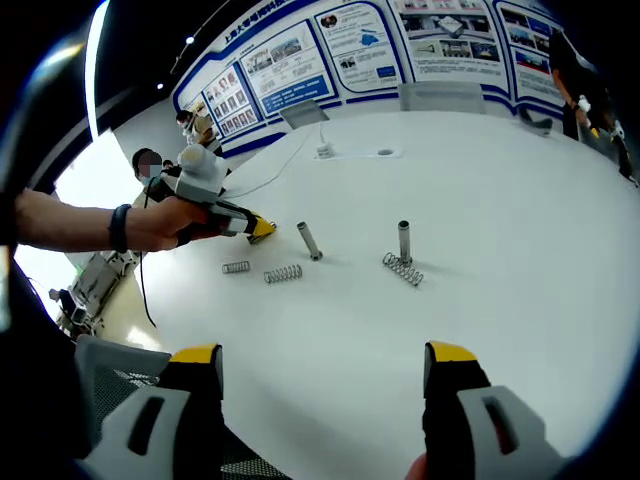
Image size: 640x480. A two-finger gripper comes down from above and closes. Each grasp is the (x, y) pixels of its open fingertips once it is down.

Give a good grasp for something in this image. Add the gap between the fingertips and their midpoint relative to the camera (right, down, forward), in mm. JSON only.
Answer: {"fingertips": [[231, 281], [241, 256]], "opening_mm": 55, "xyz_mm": [-143, 35, 324]}

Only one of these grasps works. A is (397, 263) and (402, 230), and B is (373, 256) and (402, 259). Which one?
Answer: A

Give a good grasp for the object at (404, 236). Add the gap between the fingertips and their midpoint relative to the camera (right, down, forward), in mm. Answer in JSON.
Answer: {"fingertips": [[396, 234], [413, 258]], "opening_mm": 42, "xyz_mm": [87, -2, 217]}

